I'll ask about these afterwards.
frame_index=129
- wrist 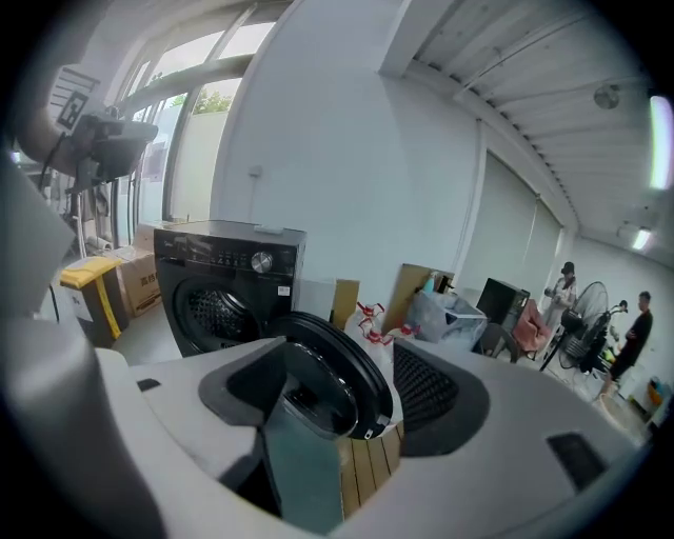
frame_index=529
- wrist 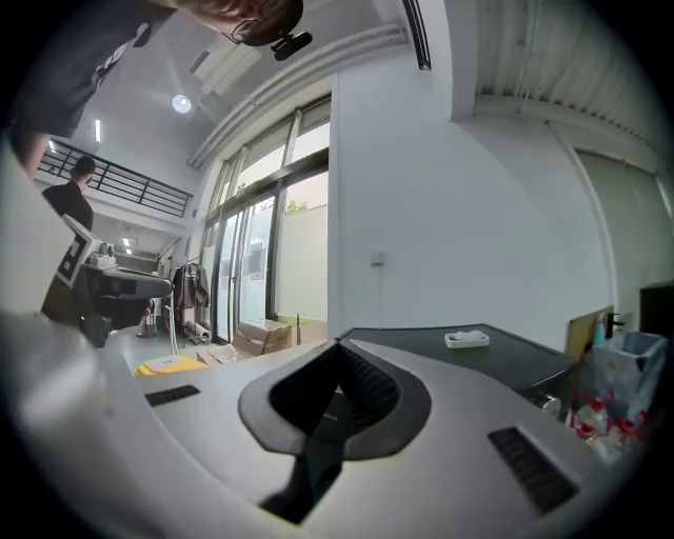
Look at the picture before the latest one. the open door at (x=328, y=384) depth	0.34 m.
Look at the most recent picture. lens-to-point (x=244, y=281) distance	2.18 m.
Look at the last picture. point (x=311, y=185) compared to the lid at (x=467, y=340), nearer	The lid at (x=467, y=340).
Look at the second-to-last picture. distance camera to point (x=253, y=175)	1.09 m.
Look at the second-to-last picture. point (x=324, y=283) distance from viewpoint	1.18 m.
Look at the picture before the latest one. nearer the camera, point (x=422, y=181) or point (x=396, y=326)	Point (x=422, y=181).
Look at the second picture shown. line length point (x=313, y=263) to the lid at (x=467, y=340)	1.48 m.
